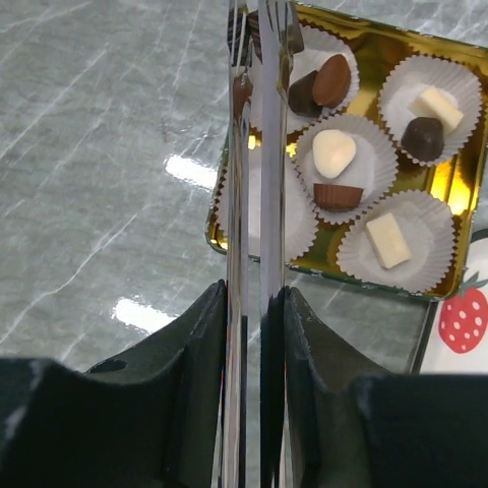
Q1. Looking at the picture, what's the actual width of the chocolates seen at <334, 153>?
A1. about 1.2 inches

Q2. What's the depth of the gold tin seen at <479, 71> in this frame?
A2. about 10.7 inches

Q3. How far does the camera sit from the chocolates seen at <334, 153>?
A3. about 11.2 inches

